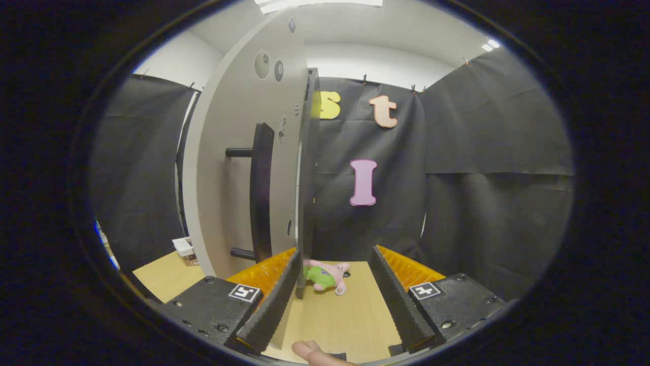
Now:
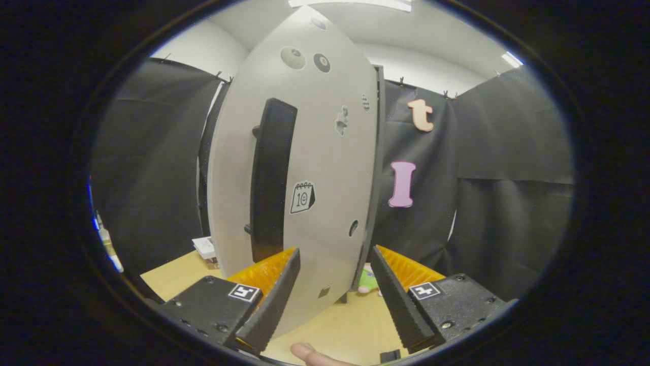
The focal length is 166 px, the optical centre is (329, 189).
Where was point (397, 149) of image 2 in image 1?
[357, 147]
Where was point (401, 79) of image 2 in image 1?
[364, 77]
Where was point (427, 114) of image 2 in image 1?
[391, 110]
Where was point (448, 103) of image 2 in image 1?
[415, 98]
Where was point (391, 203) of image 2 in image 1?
[352, 202]
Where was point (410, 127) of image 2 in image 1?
[372, 125]
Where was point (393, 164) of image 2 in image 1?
[352, 163]
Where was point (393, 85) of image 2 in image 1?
[356, 84]
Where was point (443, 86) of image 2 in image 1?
[410, 80]
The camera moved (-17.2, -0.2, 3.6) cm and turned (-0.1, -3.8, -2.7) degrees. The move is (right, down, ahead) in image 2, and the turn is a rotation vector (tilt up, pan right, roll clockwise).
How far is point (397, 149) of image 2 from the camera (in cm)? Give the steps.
In image 1: (357, 147)
Lens distortion: too large to triangulate
Estimated depth ≈ 96.8 cm
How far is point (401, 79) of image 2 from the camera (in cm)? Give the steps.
In image 1: (364, 77)
Lens distortion: too large to triangulate
Estimated depth ≈ 92.9 cm
